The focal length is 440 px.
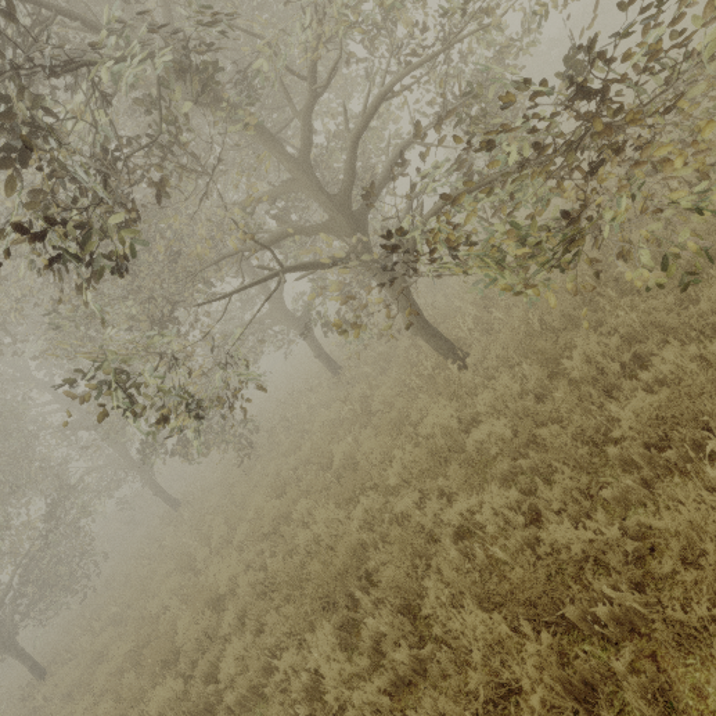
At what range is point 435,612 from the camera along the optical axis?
4.40m

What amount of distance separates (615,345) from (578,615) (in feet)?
9.34

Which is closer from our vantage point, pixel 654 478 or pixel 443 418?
pixel 654 478

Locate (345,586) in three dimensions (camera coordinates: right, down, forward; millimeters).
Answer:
(-178, 2931, 5792)

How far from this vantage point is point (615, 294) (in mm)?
5555

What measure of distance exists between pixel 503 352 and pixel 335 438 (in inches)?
167

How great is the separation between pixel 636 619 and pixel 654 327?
3.11 metres

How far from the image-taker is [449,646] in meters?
4.33

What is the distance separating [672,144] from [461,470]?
3.60 metres

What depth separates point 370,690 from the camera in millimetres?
3937

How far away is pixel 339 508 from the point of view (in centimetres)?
739

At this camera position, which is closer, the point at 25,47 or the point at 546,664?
the point at 546,664

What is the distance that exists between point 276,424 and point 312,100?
412 inches

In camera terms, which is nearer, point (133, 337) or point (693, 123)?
point (693, 123)

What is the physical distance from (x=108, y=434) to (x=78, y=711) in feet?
22.7

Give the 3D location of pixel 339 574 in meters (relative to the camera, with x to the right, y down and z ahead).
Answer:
(-0.25, 2.76, 5.76)

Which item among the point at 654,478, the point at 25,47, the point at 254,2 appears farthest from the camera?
the point at 254,2

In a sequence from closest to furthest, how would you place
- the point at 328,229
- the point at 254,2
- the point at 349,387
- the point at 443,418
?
the point at 443,418
the point at 328,229
the point at 254,2
the point at 349,387

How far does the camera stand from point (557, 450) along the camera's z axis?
4.63 metres

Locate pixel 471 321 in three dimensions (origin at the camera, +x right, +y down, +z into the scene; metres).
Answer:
(2.17, -0.71, 8.68)

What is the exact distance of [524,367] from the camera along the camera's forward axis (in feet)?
20.6

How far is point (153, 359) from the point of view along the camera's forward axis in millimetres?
6097

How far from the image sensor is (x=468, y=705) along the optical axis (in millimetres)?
3279
